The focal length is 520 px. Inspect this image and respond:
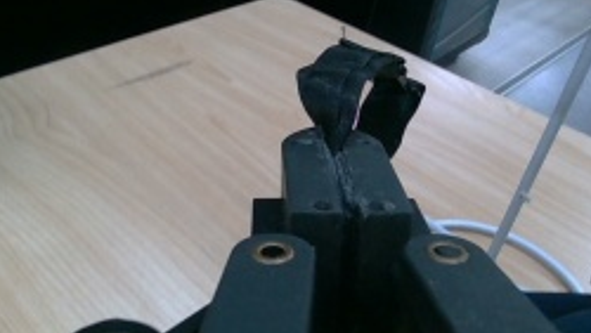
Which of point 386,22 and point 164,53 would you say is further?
point 386,22

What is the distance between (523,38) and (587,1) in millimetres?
766

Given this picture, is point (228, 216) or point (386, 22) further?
point (386, 22)

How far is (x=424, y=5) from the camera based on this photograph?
1.41m

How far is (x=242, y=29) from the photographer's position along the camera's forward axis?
55.8cm

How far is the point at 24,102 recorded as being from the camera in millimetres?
417

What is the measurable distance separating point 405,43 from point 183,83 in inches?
45.43

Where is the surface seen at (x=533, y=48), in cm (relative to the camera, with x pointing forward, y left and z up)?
(211.2, -97.9, 49.0)

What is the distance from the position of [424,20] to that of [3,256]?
4.397 ft

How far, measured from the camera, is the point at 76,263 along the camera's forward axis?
301 millimetres

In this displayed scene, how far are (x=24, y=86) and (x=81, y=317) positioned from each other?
250mm

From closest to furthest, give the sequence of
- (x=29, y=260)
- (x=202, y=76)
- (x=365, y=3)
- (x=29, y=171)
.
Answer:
(x=29, y=260)
(x=29, y=171)
(x=202, y=76)
(x=365, y=3)

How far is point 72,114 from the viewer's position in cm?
41.0

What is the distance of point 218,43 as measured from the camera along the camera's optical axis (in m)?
0.53

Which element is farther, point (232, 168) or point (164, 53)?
point (164, 53)

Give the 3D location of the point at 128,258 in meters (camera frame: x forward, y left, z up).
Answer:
(0.307, 0.100, -0.055)

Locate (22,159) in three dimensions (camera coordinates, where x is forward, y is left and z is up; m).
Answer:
(0.364, 0.196, 0.005)

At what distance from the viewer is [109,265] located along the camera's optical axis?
0.30 metres

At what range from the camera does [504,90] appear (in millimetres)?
1816

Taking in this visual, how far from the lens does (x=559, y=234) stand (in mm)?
361

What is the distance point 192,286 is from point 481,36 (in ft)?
6.47

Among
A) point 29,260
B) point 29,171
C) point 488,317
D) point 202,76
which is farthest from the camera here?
point 202,76

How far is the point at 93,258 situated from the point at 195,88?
19.9cm
